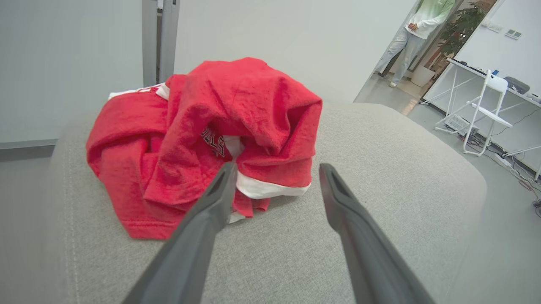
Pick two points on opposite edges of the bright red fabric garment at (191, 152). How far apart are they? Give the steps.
Physical span: about 21.3 cm
Endpoints: (104, 185), (322, 104)
Span in the image = sqrt((322 - 104)^2 + (185 - 104)^2) = 233 px
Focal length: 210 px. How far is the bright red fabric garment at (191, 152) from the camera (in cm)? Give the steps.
Depth = focal length * physical span / span in the image = 210 * 21.3 / 233 = 19.2 cm
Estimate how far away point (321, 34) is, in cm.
77.7
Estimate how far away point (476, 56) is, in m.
2.825
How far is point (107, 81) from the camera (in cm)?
53.7
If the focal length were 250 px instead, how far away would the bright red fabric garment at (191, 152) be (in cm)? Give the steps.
Depth = focal length * physical span / span in the image = 250 * 21.3 / 233 = 22.9 cm
